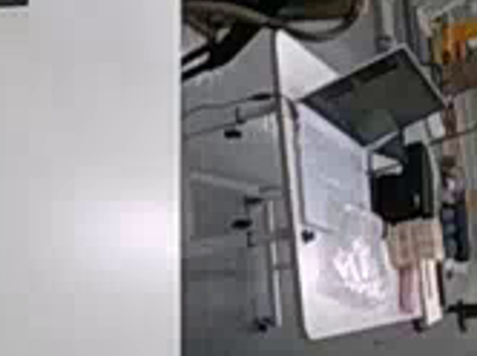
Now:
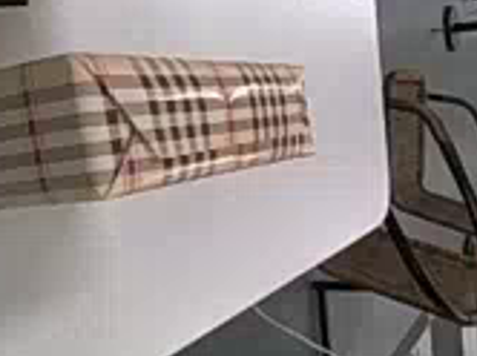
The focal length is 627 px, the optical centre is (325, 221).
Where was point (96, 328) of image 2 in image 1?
out of view
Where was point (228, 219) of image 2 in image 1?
out of view
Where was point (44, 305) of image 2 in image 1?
out of view
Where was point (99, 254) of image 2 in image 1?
out of view
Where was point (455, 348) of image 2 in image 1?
out of view
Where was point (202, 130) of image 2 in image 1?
out of view
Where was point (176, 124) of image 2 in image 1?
out of view
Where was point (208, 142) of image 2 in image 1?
out of view
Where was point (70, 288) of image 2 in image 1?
out of view
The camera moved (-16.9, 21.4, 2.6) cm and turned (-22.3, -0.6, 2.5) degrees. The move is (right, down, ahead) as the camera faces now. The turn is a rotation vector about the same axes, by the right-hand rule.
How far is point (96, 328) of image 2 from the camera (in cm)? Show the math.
Match in image 1: out of view, so can't triangulate
Depth: about 26.9 cm
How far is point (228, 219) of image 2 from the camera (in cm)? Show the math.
Match in image 1: out of view, so can't triangulate
Depth: about 36.4 cm
